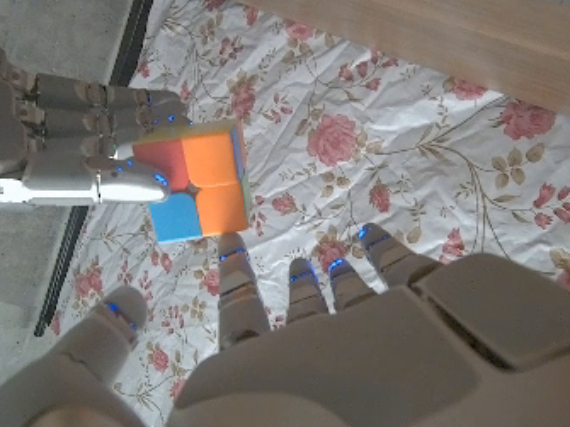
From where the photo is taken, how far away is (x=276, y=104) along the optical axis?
26.61 inches

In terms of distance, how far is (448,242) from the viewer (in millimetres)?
532

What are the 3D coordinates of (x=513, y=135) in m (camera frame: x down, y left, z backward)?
(-0.096, -0.306, -0.509)

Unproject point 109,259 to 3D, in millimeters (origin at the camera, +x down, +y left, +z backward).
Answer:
(100, 410, -897)

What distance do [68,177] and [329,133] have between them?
490 mm

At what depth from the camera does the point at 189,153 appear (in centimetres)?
18.5

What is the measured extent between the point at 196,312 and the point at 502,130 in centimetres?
59.2

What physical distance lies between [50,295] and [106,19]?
0.660 meters

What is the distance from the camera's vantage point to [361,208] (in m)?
0.605

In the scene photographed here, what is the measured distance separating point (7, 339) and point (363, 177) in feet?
3.314

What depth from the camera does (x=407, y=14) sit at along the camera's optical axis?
41.8 centimetres

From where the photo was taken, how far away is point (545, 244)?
47.8cm

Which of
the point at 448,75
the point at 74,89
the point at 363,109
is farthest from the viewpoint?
the point at 363,109

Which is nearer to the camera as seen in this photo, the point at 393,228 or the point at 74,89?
the point at 74,89

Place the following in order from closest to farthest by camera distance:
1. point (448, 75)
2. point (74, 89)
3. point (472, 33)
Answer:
point (74, 89) < point (472, 33) < point (448, 75)

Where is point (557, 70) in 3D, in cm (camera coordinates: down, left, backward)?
(-13.0, -27.2, -38.1)

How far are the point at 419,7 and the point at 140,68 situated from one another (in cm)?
63.0

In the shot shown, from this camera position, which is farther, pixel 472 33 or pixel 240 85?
pixel 240 85

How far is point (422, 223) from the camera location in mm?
550

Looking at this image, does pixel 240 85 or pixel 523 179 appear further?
pixel 240 85

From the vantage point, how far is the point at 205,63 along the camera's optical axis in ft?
2.465

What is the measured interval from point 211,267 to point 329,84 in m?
0.374

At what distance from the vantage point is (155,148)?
187mm
